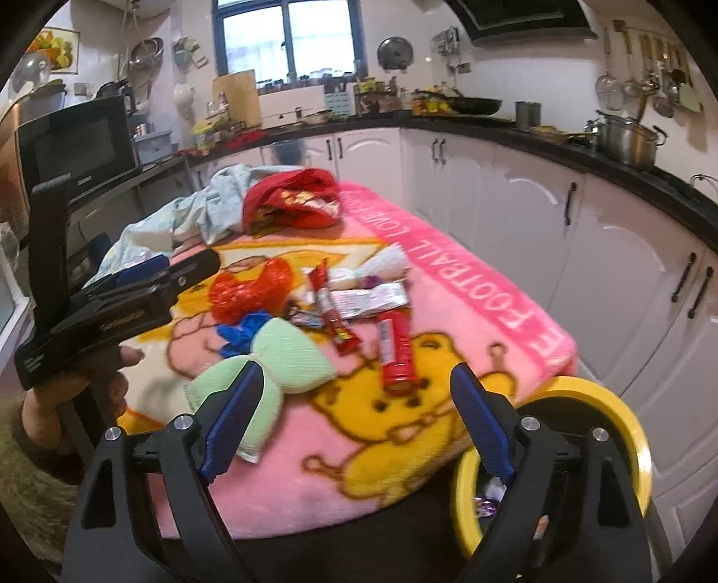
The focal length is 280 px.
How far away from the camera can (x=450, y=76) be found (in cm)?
146.7

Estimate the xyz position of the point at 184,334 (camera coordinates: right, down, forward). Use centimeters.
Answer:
(-24.1, 5.6, 32.8)

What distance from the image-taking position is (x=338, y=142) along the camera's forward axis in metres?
1.402

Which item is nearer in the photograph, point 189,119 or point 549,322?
point 549,322

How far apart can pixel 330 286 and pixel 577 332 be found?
77.1 centimetres

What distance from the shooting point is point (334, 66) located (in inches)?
61.88

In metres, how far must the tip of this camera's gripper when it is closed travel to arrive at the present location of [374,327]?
0.189

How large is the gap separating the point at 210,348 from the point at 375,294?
21.7cm

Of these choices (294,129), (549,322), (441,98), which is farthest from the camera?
(294,129)

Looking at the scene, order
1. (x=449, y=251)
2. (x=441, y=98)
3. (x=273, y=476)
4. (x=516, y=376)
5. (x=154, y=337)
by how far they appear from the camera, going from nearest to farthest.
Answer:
(x=273, y=476)
(x=516, y=376)
(x=154, y=337)
(x=449, y=251)
(x=441, y=98)

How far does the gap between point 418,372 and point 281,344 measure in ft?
0.438

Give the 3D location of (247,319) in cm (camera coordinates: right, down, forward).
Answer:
(-12.7, 2.8, 30.1)

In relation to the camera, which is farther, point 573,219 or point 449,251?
point 573,219

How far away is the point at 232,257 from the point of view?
49.3 centimetres

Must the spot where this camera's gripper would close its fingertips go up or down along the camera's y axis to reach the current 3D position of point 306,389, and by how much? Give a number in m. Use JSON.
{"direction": "down", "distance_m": 0.050}

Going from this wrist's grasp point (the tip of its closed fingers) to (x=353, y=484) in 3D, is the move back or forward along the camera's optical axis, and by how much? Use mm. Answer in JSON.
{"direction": "forward", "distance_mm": 54}

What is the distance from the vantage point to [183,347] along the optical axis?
0.309 metres

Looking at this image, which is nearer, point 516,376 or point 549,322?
point 516,376

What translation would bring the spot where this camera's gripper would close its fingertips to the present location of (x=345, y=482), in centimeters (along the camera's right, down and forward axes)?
(-1.0, 11.4, 5.4)

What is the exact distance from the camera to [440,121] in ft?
3.415

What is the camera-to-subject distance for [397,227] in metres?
0.526

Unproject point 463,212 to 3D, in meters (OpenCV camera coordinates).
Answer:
(0.480, -0.368, 1.139)

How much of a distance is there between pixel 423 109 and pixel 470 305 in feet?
6.467

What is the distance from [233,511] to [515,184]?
3.381ft

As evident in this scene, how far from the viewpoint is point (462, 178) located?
3.442ft

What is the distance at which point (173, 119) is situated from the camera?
1.201 meters

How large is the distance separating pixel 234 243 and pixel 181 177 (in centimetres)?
111.8
